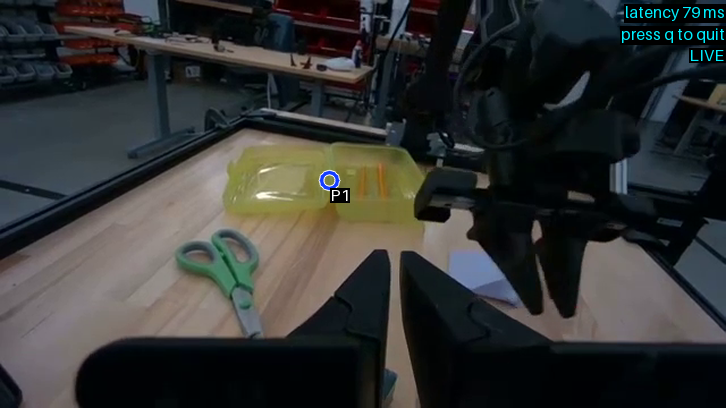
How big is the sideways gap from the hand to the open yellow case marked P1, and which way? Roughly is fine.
left: 7cm
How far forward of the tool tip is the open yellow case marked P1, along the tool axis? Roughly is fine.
43cm
